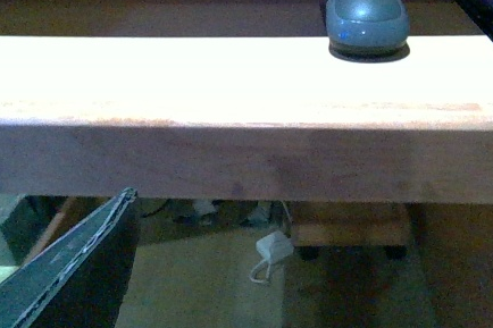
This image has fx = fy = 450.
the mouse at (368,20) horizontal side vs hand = right
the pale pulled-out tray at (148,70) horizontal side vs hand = left
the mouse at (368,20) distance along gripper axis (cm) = 20.1
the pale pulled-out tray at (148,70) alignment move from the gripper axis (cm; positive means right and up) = [-9.5, -5.7]
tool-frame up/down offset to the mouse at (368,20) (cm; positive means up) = -2.8
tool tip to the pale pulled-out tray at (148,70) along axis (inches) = 7.4
